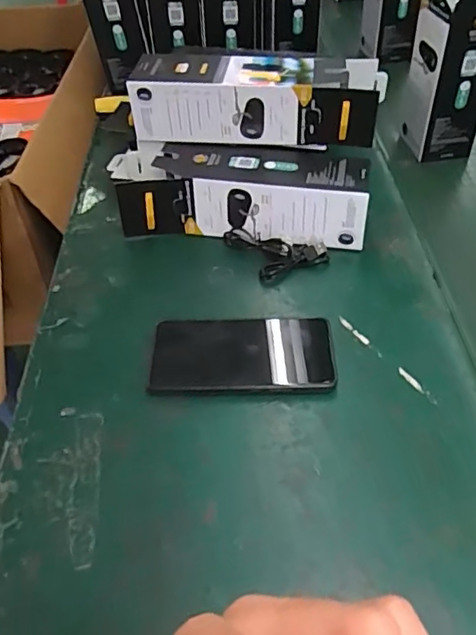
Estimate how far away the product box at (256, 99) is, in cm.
61.5
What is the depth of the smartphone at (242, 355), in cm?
48.9
